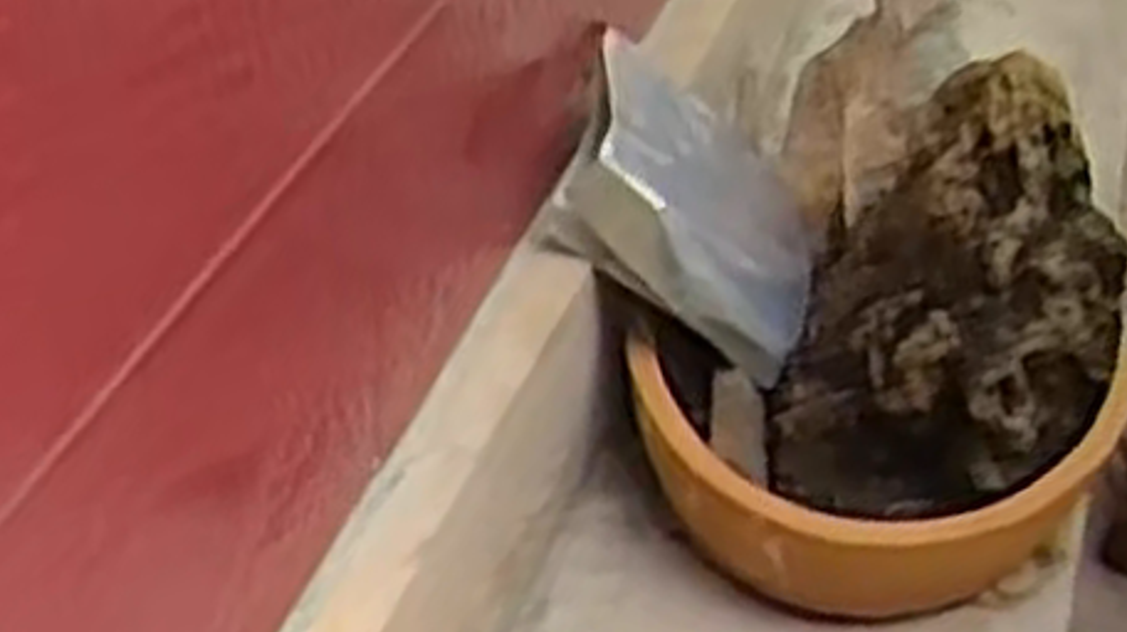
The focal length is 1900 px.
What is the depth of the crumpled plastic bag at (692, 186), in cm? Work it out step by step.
Endpoints: (607, 28), (768, 388)
Physical span ≈ 23.3 cm
Span in the image = √((768 − 607)² + (388 − 28)²) = 394 px
Distance from the camera = focal length × physical span ÷ span in the image = 1900 × 23.3 ÷ 394 = 112.4 cm
